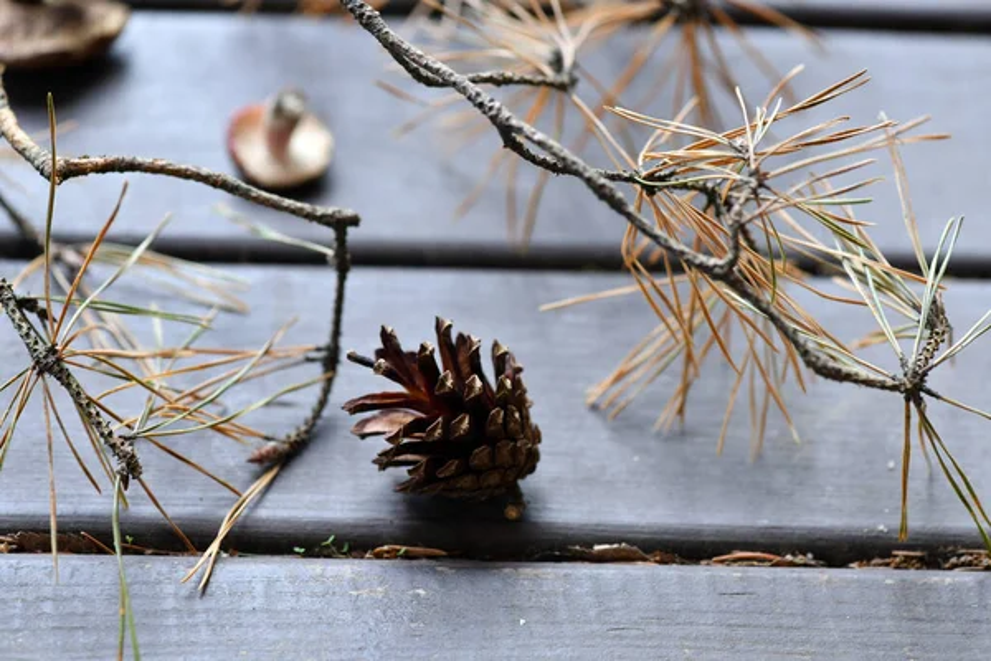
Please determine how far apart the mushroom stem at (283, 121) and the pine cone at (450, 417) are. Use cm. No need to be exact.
Approximately 14cm.

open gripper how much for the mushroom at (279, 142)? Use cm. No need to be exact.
Maybe 3cm.

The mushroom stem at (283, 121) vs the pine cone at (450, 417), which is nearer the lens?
The pine cone.

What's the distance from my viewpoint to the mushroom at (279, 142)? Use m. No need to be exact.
0.52m, roughly.

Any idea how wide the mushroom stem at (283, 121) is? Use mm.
I'd say 10mm.

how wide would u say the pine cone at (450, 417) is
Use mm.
Close to 45mm.

